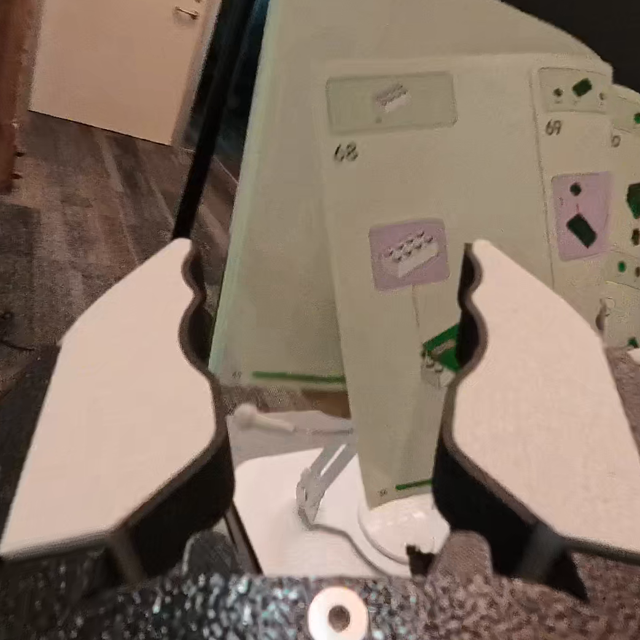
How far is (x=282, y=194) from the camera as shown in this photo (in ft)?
0.602

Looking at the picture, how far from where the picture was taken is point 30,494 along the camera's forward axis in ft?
0.224

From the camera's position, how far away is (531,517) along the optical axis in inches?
2.56

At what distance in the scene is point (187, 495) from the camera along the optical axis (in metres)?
0.071

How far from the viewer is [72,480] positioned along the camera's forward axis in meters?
0.070

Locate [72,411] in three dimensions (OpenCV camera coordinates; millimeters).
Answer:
(-38, 13, 79)

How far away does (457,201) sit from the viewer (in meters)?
0.190

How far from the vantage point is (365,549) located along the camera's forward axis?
0.362m

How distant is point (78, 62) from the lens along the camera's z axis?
2.990 m

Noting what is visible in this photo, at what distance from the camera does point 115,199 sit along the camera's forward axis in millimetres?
2392

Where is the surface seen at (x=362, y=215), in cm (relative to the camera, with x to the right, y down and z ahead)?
(1.6, -4.1, 18.3)
